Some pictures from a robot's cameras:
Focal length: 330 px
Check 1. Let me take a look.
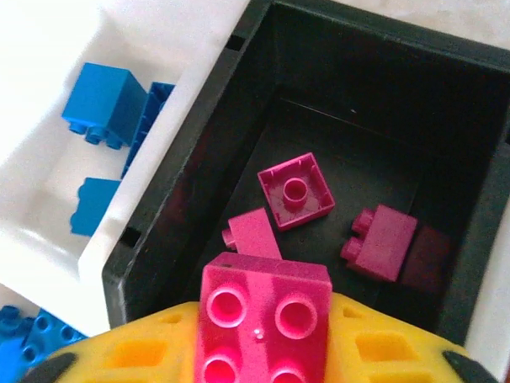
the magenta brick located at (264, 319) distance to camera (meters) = 0.079
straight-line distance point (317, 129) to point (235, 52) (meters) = 0.085
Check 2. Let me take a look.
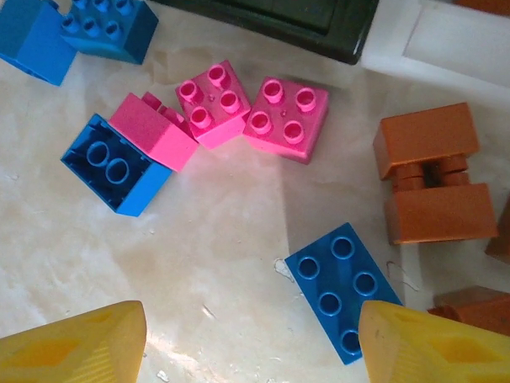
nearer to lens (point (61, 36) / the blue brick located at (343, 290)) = blue brick located at (343, 290)
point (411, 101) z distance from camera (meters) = 0.160
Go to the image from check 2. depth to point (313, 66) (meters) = 0.175
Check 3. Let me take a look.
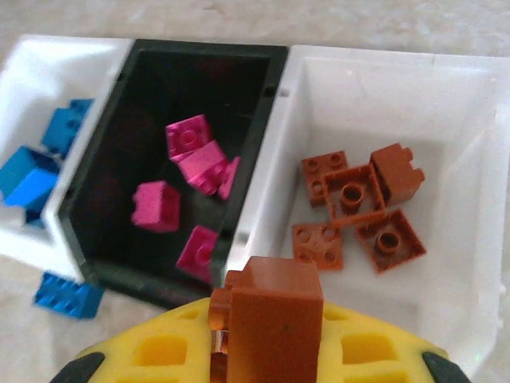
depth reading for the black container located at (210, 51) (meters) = 0.222
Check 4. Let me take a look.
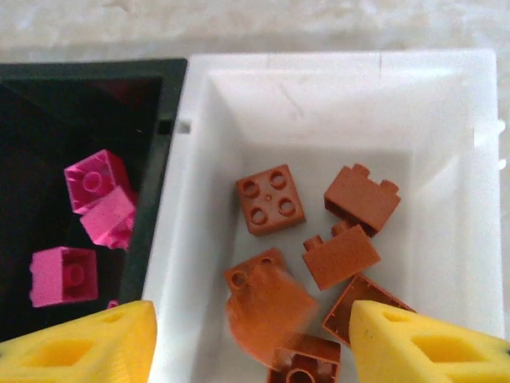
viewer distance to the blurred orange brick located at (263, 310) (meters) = 0.143
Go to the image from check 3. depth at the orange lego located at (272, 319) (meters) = 0.060
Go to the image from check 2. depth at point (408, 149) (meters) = 0.127
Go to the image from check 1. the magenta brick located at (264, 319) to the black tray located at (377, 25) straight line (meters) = 0.122
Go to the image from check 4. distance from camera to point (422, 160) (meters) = 0.168
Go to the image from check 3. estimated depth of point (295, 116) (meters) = 0.207
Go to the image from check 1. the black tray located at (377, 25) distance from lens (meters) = 0.134
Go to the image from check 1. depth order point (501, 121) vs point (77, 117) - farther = point (77, 117)
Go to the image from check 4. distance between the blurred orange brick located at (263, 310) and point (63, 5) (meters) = 0.317
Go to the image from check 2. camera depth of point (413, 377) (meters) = 0.065
